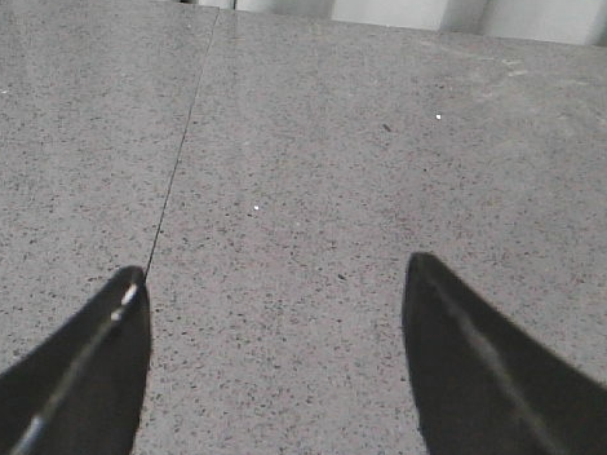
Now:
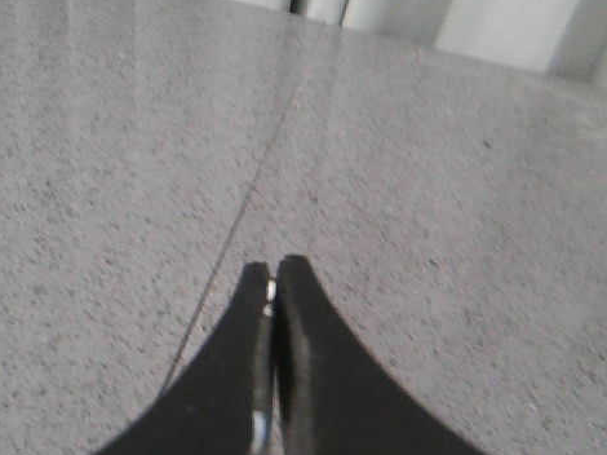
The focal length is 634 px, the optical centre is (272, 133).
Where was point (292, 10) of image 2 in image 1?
[183, 0]
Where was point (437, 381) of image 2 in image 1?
[351, 409]
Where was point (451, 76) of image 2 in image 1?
[349, 52]
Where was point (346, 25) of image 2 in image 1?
[240, 8]
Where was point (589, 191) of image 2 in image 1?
[484, 162]
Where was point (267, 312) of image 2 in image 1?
on the gripper
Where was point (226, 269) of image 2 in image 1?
hidden
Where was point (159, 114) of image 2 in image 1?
[53, 158]
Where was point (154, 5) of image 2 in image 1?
[35, 19]
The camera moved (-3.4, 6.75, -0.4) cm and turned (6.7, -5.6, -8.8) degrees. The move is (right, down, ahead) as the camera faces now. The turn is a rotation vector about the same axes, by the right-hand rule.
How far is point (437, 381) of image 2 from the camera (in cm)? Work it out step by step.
In image 1: (351, 409)
Lens distortion: small
With the camera's turn undone = (351, 409) rotated by (-6.7, 5.6, 8.8) degrees = (369, 522)
Disparity in y = 522 − 381 = 141 px
Pixels from centre = 522 − 133 = 389 px
Depth = (focal length × move down − pixels from centre × move ahead) ÷ disparity = (634 × 6.75 − 389 × (-0.4)) ÷ 141 = (4279.5 − (-155.6)) ÷ 141 = 4435.1 ÷ 141 = 31.5 cm
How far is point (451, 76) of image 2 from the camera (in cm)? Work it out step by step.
In image 1: (349, 52)
Lens distortion: small
With the camera's turn undone = (349, 52) rotated by (-6.7, 5.6, 8.8) degrees = (418, 143)
Disparity in y = 143 − 76 = 67 px
Pixels from centre = 143 − 133 = 10 px
Depth = (focal length × move down − pixels from centre × move ahead) ÷ disparity = (634 × 6.75 − 10 × (-0.4)) ÷ 67 = (4279.5 − (-4)) ÷ 67 = 4283.5 ÷ 67 = 63.9 cm
